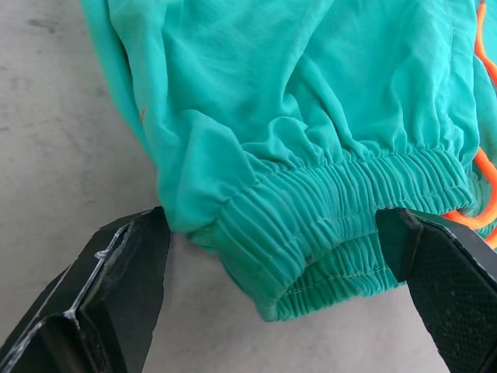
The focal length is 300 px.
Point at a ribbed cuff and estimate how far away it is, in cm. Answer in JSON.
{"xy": [296, 236], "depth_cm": 8.7}
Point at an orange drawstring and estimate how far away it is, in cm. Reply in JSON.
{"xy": [487, 217], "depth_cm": 13.2}
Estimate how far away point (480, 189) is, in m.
0.140
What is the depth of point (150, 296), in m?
0.081
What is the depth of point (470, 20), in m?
0.153
